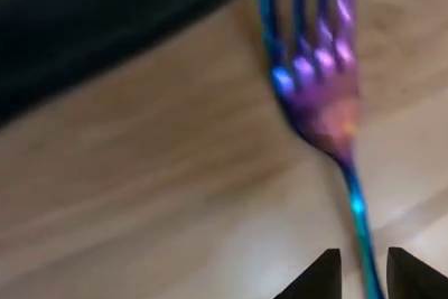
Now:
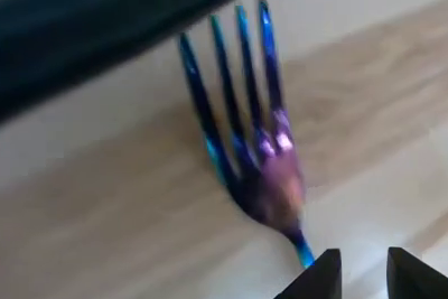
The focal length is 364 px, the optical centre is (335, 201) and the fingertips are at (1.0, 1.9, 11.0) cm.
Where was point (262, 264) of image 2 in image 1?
[310, 189]
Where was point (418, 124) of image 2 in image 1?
out of view
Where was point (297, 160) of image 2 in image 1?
[358, 78]
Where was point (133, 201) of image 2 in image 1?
[181, 102]
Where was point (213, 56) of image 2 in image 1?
out of view
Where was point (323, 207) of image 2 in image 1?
[375, 136]
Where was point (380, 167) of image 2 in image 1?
[439, 99]
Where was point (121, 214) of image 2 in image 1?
[167, 116]
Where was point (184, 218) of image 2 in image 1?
[232, 128]
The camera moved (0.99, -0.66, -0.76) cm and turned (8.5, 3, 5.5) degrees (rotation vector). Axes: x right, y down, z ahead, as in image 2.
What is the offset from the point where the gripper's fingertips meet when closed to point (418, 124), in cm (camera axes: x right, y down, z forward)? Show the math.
Same point in image 1: out of view, so can't triangulate
Estimated depth ≈ 14.7 cm
Right of the camera = (x - centre x) × depth / focal length = (418 - 335) × 14.7 / 364 = 3.4 cm
Down from the camera = (y - centre y) × depth / focal length = (124 - 201) × 14.7 / 364 = -3.1 cm
Offset = (right, down, depth) - fingertips = (3.4, -3.1, 14.7) - (1.0, 1.9, 11.0) = (2.4, -5.0, 3.7) cm
Would closing now pinch that exact spot? no
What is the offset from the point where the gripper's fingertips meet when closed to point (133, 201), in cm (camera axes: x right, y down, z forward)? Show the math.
Same point in image 1: (181, 102)
Lens distortion: small
Corrected for the turn = (181, 102) rotated by (-8.5, -3, -5.5) degrees = (156, 172)
Disparity in y = 172 - 201 = -29 px
Pixels from centre = 172 - 201 = -29 px
Depth = (focal length × move down - pixels from centre × move ahead) / disparity = (364 × (-0.66) - (-29) × (-0.76)) / (-29) = (-240.24 - 22.04) / (-29) = -262.28 / (-29) = 9.0 cm
Right of the camera = (x - centre x) × depth / focal length = (133 - 335) × 9.0 / 364 = -5.0 cm
Down from the camera = (y - centre y) × depth / focal length = (201 - 201) × 9.0 / 364 = 0.0 cm
Offset = (right, down, depth) - fingertips = (-5.0, 0.0, 9.0) - (1.0, 1.9, 11.0) = (-6.0, -1.9, -2.0) cm
Would closing now pinch that exact spot? no
